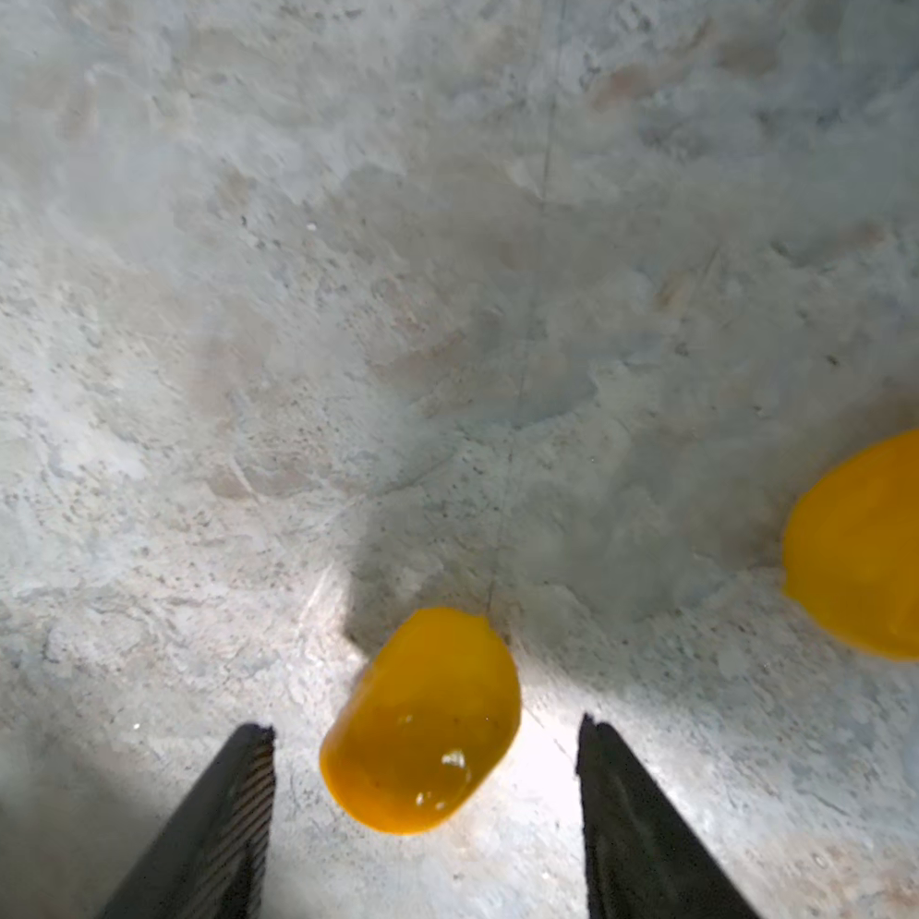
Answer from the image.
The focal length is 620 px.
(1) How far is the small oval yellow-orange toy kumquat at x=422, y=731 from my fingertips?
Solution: 0.5 cm.
